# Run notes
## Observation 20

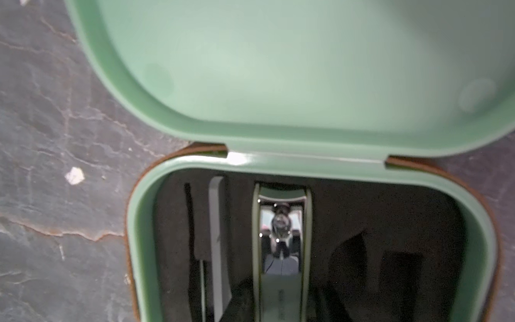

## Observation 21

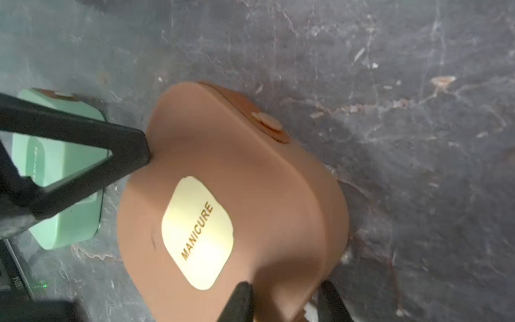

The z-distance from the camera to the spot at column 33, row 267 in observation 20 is 13.0 cm.
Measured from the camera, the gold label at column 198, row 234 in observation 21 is 12.2 cm away.
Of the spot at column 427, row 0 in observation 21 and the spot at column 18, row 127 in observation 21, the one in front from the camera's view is the spot at column 427, row 0 in observation 21.
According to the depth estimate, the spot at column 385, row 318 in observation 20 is 8.9 cm from the camera.
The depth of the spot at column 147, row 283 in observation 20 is 9.6 cm.
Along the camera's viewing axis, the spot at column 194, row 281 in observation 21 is 12.4 cm out.
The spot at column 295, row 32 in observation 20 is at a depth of 6.1 cm.
